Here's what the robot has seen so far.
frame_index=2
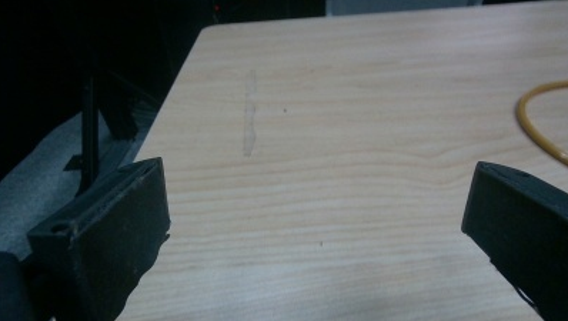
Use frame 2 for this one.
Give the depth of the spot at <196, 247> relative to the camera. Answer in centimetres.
15.2

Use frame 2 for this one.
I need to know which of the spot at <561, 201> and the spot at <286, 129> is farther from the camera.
spot at <286, 129>

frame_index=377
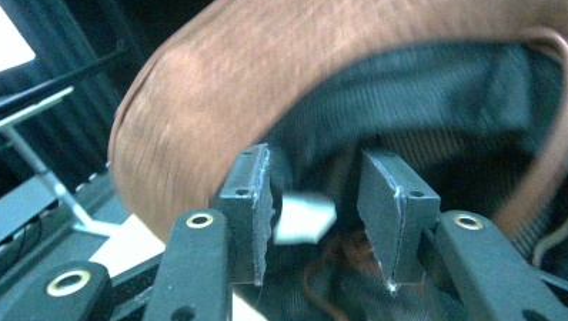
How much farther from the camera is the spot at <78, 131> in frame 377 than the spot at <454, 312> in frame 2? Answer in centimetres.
199.6

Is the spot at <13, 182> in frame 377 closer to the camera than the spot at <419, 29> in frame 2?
no

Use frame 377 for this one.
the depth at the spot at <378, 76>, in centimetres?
11.1

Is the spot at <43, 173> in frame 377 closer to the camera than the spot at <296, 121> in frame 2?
no

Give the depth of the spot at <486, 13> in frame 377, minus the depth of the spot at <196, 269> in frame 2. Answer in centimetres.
-4.4

